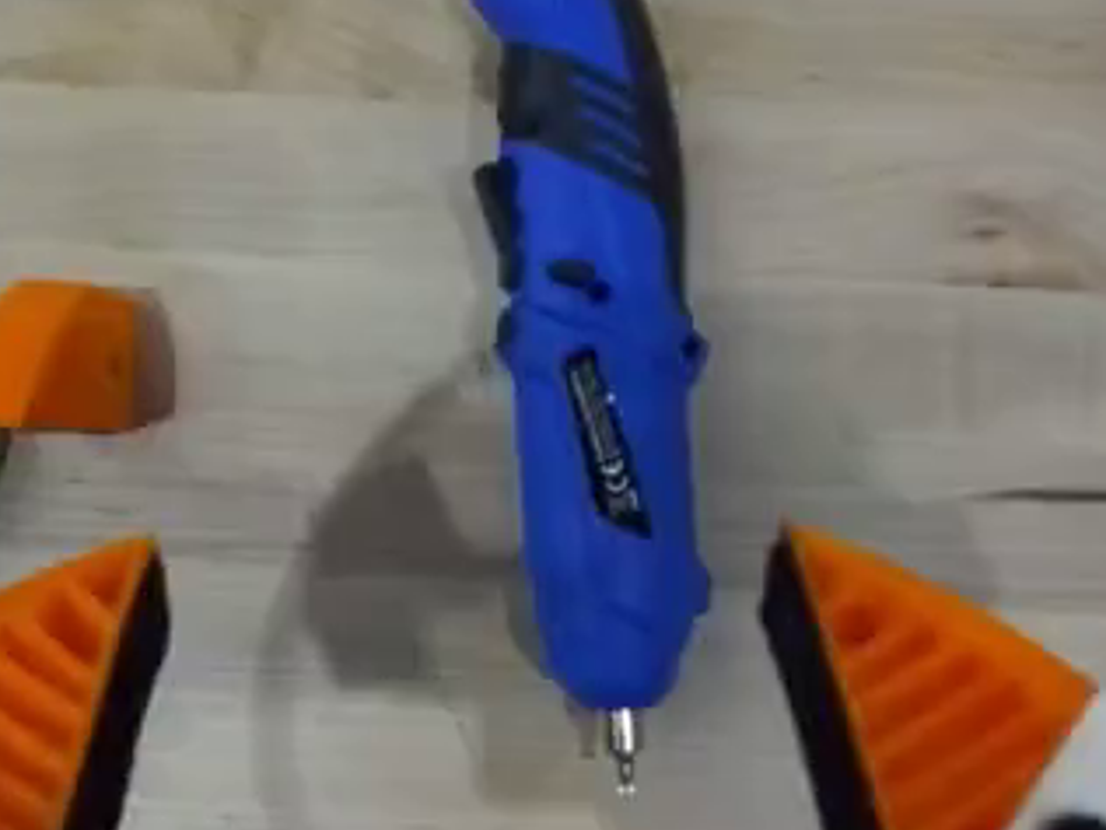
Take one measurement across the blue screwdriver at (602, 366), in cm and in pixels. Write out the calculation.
Real size ≈ 5.3 cm
Edge pixels: (510, 377), (701, 355)
Size in pixels = √((701 − 510)² + (377 − 355)²) = 192 px
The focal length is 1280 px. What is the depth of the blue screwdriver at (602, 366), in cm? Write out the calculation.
Distance = focal length × real size / size in pixels = 1280 × 5.3 / 192 = 35.3 cm
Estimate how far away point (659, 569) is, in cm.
33.2
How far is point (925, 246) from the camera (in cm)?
36.7
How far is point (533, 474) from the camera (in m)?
0.339
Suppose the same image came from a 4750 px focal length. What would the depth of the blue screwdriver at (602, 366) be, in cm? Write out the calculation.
Distance = focal length × real size / size in pixels = 4750 × 5.3 / 192 = 131.1 cm
